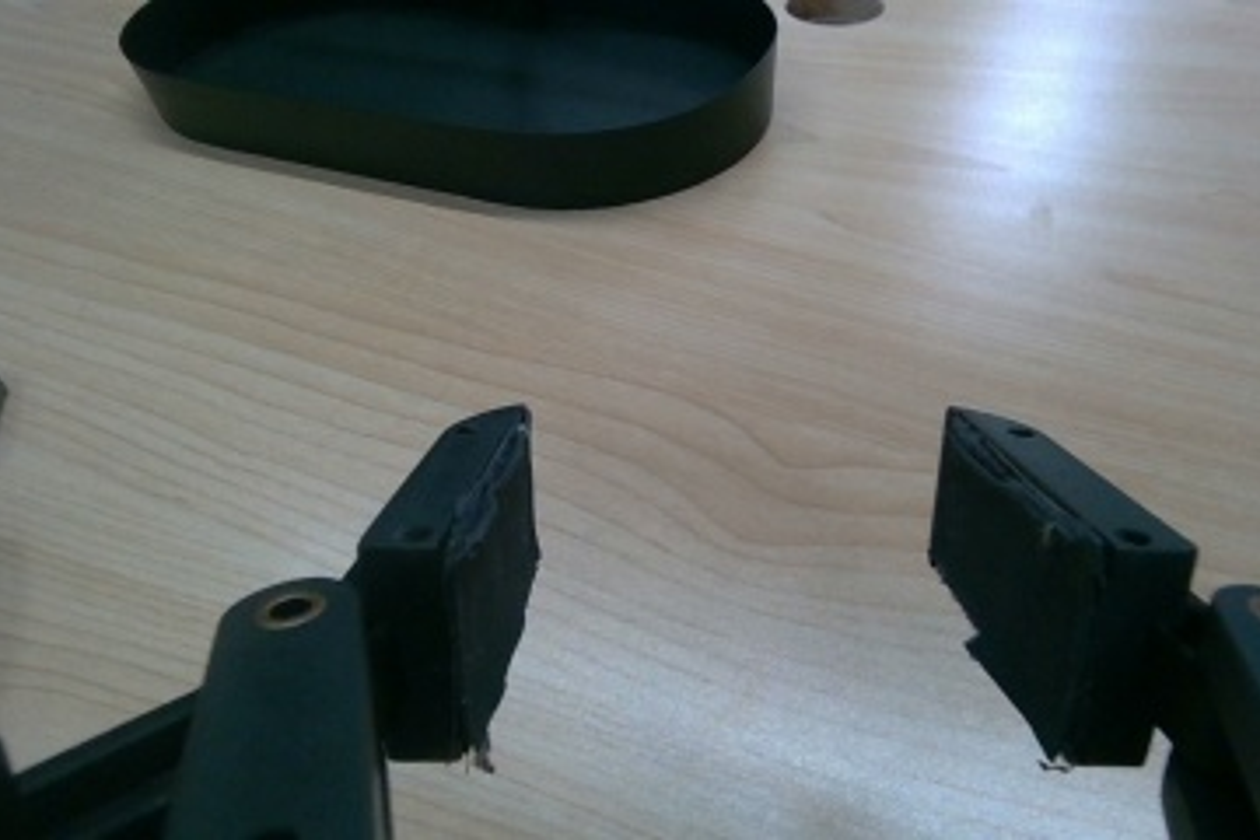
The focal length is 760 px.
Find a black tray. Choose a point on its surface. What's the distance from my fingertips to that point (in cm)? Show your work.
Where the fingertips would meet: pixel (730, 463), depth: about 11.2 cm
Black tray: pixel (533, 103), depth: about 32.7 cm
Ahead = object depth - fingertip depth = 32.7 - 11.2 = 21.5 cm
Right of the fingertips: about -6.8 cm
Down from the fingertips: about -14.3 cm
Total distance = sqrt(ahead^2 + right^2 + down^2) = sqrt(21.5^2 + (-6.8)^2 + (-14.3)^2) = 26.7 cm
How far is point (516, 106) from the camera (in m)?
0.326
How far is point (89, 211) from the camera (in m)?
0.291
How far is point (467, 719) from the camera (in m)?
0.073
